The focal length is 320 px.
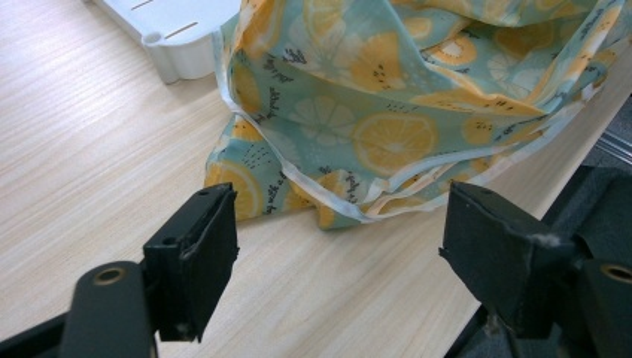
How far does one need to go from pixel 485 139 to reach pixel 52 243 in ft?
0.85

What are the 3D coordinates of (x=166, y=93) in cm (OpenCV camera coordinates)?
(-11.8, -6.8, 25.4)

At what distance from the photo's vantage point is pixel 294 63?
14.4 centimetres

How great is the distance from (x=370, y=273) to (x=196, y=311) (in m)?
0.12

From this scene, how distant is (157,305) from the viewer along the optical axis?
0.227 ft

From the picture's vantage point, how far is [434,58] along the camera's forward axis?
24.9cm

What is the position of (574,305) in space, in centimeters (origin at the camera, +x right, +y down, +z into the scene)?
(4.9, 2.4, 6.1)

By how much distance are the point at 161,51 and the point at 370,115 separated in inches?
6.47

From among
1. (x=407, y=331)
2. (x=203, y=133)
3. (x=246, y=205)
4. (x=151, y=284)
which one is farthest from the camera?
(x=203, y=133)

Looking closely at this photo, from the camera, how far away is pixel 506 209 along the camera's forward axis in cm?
7.8

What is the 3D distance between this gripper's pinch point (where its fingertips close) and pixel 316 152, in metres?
0.07

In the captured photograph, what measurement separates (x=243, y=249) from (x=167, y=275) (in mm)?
120

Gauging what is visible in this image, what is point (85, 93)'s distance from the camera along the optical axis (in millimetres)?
253

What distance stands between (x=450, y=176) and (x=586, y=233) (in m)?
0.14

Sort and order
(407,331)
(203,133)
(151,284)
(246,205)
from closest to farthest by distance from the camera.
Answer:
(151,284)
(407,331)
(246,205)
(203,133)

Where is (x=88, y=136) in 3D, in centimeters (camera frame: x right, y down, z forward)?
(-16.3, -3.1, 23.0)

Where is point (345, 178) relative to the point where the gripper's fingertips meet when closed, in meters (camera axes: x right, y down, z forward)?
(0.007, -0.008, 0.068)

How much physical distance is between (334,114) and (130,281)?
124mm

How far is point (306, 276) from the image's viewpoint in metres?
0.18

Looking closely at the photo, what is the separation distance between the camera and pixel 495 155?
0.700ft

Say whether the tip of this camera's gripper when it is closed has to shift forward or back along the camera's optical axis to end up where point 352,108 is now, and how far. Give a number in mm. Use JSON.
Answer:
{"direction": "forward", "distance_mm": 48}

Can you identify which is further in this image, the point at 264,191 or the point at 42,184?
the point at 42,184

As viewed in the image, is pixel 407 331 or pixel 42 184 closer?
pixel 407 331

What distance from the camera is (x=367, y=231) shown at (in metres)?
0.19

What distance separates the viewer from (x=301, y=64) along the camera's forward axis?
143 millimetres

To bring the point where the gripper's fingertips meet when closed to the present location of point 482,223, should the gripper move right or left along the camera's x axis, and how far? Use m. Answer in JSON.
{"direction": "right", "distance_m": 0.031}
